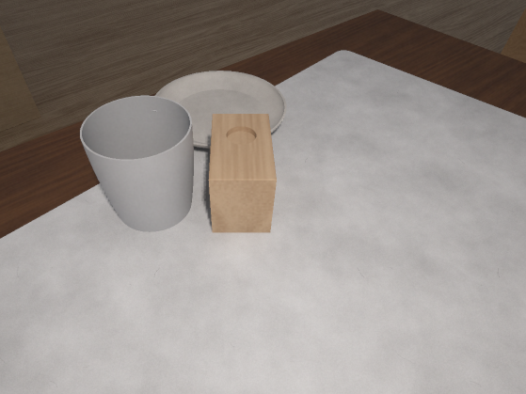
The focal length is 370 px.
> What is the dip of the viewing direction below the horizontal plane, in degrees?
46°.
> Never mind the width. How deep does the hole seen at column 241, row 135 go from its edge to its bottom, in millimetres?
5mm.
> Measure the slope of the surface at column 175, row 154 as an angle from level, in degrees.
89°.
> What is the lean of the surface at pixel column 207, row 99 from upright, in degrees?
90°.
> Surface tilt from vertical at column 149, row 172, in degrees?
2°.
